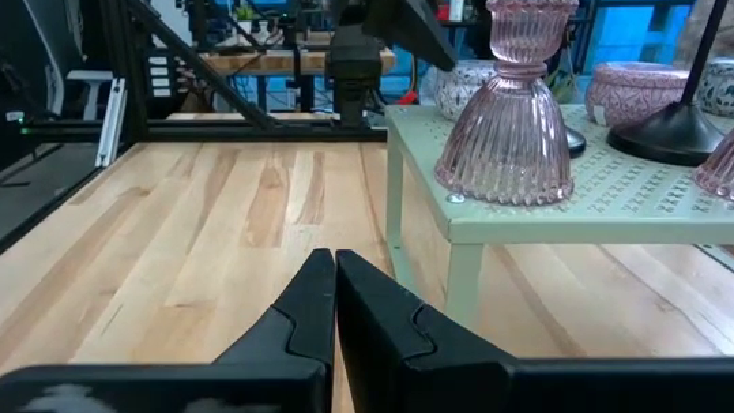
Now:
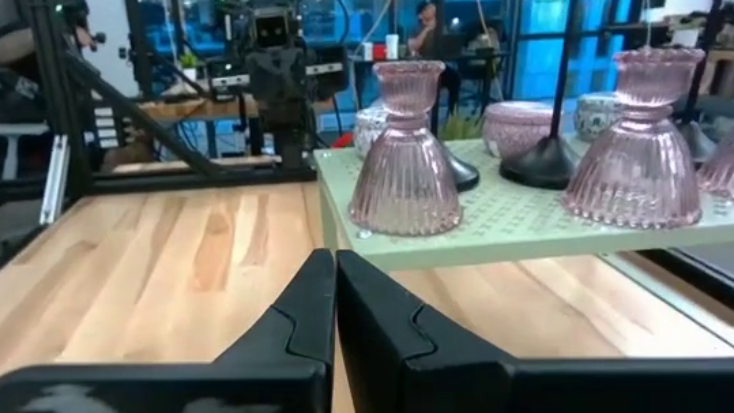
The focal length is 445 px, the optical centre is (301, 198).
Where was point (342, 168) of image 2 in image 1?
[420, 125]
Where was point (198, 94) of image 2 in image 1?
[252, 47]
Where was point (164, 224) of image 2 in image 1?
[217, 175]
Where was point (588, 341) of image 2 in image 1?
[685, 340]
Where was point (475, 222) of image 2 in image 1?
[589, 196]
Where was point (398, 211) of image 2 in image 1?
[498, 176]
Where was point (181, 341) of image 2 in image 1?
[233, 296]
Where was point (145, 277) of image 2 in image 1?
[197, 227]
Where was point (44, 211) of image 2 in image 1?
[100, 155]
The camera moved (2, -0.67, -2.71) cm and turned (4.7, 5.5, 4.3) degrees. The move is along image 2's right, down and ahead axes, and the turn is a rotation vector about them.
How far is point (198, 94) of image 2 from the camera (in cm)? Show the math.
Same point in image 1: (252, 47)
Lens distortion: small
With the camera's turn undone = (252, 47) rotated by (-4.7, -5.5, -4.3) degrees = (200, 90)
Disparity in y = 90 - 94 = -4 px, too small to triangulate
Depth by eye: about 189.8 cm
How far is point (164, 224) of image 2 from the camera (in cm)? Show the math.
Same point in image 1: (217, 175)
Lens distortion: small
With the camera's turn undone = (217, 175) rotated by (-4.7, -5.5, -4.3) degrees = (172, 220)
Disparity in x = 172 - 164 = 8 px, too small to triangulate
Depth by eye: about 62.6 cm
